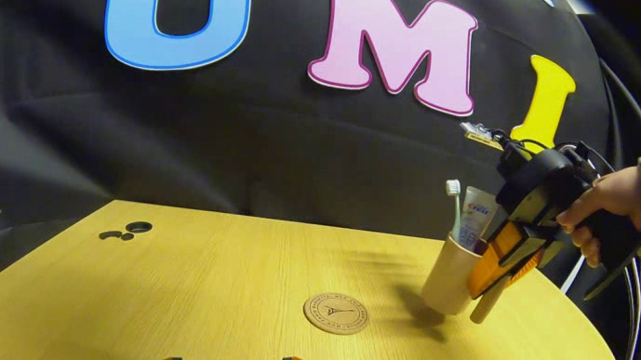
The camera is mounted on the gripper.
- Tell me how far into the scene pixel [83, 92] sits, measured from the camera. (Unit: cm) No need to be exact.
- 44 cm
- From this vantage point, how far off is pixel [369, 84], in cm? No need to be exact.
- 55 cm
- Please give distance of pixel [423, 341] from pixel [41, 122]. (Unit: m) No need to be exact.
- 0.83 m
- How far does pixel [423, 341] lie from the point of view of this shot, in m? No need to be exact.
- 0.33 m
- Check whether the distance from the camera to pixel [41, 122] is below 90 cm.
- yes
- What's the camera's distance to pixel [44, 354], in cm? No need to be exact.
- 14 cm
